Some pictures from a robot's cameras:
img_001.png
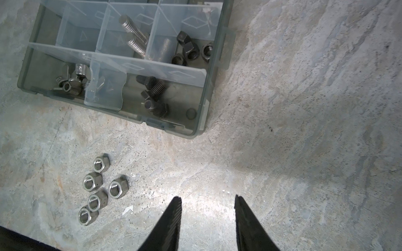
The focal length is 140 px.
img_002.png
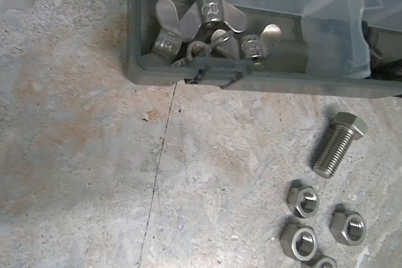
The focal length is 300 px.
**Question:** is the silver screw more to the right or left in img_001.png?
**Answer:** left

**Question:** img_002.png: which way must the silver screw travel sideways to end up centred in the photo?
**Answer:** left

